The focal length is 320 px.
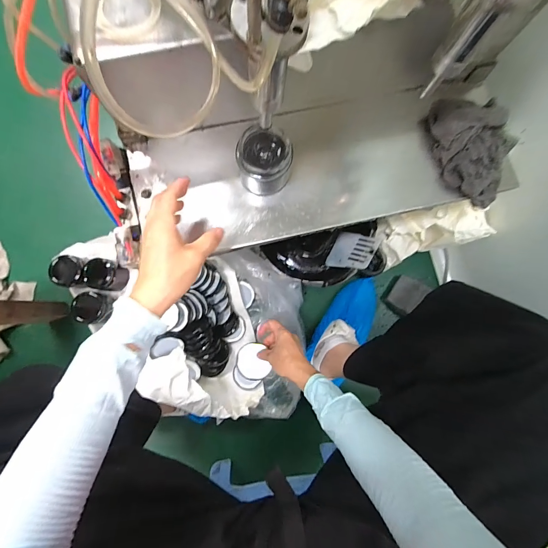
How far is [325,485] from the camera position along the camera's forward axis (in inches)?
16.36

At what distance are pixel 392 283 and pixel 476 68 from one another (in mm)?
419

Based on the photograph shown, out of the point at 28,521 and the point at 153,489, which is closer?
the point at 28,521

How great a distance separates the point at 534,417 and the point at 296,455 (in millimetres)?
497

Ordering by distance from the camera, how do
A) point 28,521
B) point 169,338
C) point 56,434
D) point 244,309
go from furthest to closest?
point 244,309 → point 169,338 → point 56,434 → point 28,521

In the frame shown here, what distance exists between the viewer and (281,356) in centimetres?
50.7

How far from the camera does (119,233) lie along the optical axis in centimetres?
38.6

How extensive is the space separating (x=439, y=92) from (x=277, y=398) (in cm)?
62.1

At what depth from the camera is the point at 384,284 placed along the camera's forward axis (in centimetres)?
73.3

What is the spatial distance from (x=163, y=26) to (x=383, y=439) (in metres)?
0.475

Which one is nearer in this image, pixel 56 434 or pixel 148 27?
pixel 56 434

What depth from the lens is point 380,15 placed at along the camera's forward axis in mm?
313

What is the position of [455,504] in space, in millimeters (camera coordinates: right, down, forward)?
(166, 211, 293)

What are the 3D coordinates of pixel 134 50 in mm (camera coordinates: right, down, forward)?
(-131, -210, 301)

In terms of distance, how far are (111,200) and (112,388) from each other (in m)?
0.225

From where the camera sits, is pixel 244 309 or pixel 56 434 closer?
pixel 56 434

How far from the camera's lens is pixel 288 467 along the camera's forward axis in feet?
2.267

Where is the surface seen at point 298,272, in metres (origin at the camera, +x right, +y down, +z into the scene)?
(0.052, -0.004, 0.695)

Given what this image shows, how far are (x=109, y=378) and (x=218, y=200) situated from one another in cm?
25.7

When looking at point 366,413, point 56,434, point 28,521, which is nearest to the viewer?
point 28,521

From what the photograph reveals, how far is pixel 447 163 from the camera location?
424 millimetres

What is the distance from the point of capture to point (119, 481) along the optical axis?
0.390 m

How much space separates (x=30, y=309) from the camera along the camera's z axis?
607 mm
